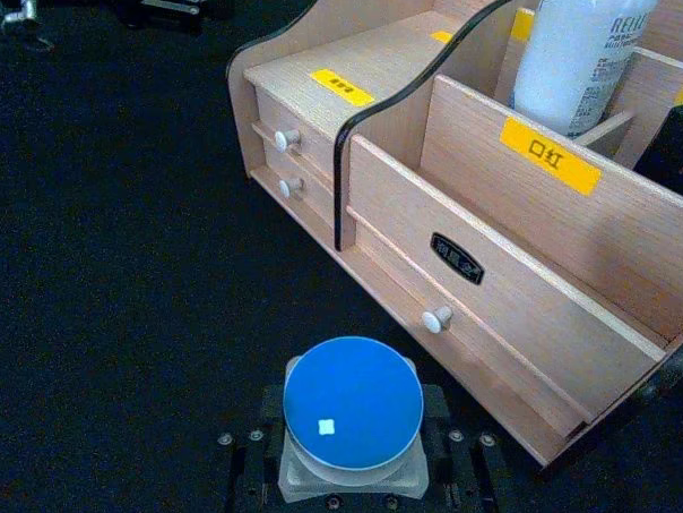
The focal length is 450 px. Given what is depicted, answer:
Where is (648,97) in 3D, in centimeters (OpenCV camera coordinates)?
(14.6, -7.6, 21.5)

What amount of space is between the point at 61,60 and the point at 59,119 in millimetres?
127

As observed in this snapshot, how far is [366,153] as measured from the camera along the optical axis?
8.67 inches

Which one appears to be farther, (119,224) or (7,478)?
(119,224)

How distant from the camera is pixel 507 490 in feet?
0.39

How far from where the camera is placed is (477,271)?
191mm

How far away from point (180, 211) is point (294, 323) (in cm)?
13.0

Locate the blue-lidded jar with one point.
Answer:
(355,404)

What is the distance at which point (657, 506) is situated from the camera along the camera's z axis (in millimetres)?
194

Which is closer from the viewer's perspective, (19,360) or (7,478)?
(7,478)

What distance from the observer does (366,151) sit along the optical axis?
8.63 inches

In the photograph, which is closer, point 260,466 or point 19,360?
point 260,466

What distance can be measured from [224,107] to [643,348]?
38.3 centimetres

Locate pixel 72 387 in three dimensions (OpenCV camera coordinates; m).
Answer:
(-0.142, 0.069, 0.229)

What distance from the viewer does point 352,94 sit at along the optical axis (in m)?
0.27

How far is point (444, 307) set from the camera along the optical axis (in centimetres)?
23.3

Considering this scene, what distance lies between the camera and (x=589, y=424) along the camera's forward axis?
0.17 metres
